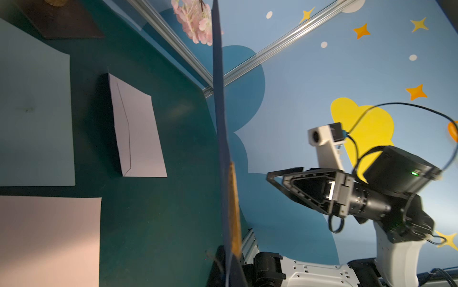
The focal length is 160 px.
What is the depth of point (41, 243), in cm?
17.8
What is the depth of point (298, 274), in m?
0.429
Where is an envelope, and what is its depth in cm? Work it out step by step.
Location: (136, 128)
Edge pixels: (129, 84), (144, 176)
Size in the image = √((144 − 129)² + (176 − 84)²) = 93 px
Physical size ≈ 20.7 cm
Distance from the camera = focal length × physical size ÷ size in the image = 160 × 20.7 ÷ 93 = 35.6 cm
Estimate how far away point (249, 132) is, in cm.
77.9
